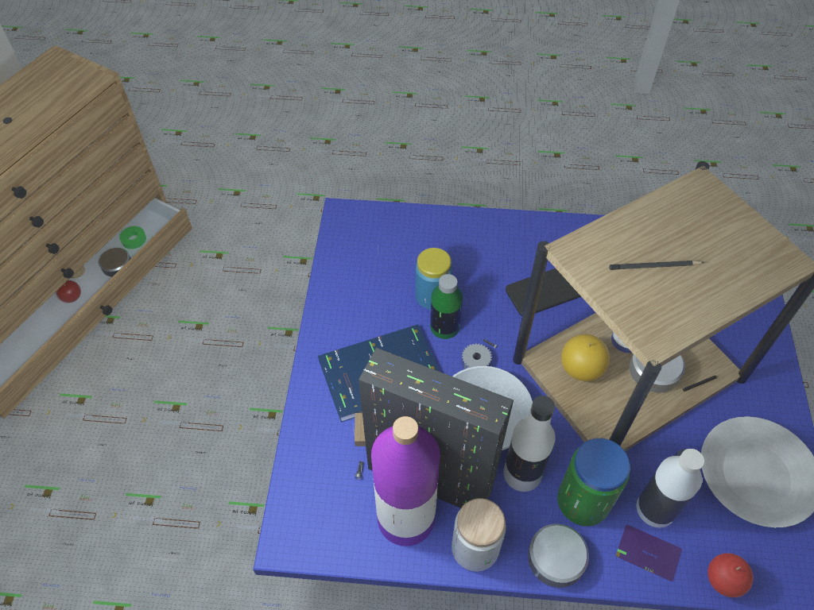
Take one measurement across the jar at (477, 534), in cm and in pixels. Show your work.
True span ~ 6.6 cm
Endpoints: (454, 531), (503, 538)
Span in the image = sqrt((503 - 454)**2 + (538 - 531)**2) = 49 px
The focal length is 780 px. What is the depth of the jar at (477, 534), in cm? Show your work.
Depth = focal length * true span / span in the image = 780 * 6.6 / 49 = 105.1 cm
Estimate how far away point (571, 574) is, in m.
1.098
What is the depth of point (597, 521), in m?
1.156
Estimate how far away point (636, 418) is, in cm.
125.7
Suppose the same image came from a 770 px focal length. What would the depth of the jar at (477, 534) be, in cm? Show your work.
Depth = focal length * true span / span in the image = 770 * 6.6 / 49 = 103.7 cm
